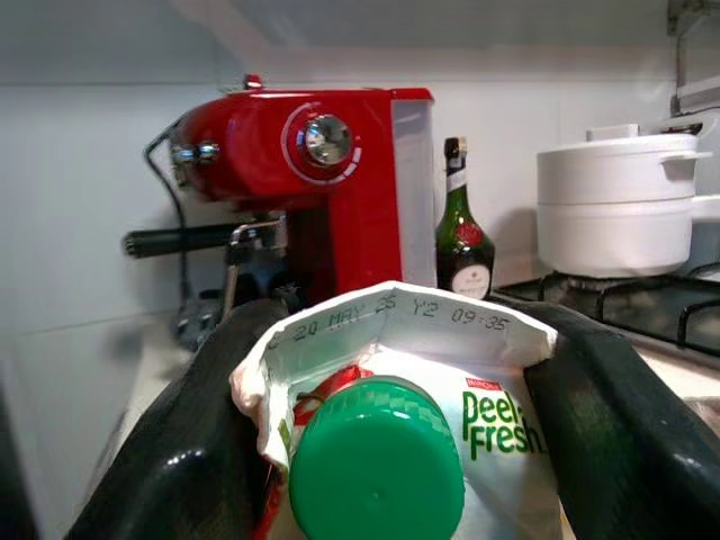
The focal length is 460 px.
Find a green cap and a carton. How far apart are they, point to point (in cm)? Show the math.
Green cap: at (378, 471), depth: about 6.4 cm
Carton: at (449, 394), depth: about 8.0 cm
Gap across the image: about 1.5 cm
Depth gap = 8.0 - 6.4 = 1.6 cm
Distance = sqrt(gap across the image^2 + depth gap^2) = sqrt(1.5^2 + 1.6^2) = 2.2 cm
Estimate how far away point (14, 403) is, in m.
0.506
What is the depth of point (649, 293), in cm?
56.4
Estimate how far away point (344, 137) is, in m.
0.407
